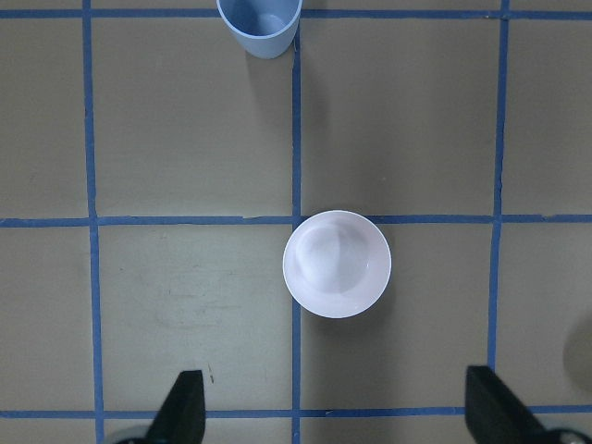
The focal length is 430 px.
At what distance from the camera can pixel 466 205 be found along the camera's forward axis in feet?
1.636

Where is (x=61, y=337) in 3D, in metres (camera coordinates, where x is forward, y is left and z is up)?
(0.500, 0.281, -0.135)

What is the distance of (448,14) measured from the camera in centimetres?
47.9

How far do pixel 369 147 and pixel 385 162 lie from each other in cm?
2.5

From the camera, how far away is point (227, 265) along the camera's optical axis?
49.7cm

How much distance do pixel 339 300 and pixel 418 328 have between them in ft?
0.344

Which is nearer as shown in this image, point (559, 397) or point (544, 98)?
point (544, 98)

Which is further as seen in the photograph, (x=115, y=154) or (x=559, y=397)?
(x=559, y=397)

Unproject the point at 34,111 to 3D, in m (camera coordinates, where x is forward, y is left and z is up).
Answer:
(0.477, 0.297, 0.121)

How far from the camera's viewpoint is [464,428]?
52.4 centimetres

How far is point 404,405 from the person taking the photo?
518 millimetres

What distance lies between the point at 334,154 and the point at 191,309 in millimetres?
242

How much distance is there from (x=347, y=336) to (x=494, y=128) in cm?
29.3

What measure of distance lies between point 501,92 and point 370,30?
16.4cm

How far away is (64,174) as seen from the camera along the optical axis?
0.484 meters

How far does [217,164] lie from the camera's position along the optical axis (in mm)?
489

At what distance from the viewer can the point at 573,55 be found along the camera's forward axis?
48.4cm

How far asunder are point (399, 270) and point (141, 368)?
12.66 inches

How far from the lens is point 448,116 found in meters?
0.489

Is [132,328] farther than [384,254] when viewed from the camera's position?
Yes

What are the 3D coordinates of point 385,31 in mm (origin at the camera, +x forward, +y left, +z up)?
(479, -90, 210)
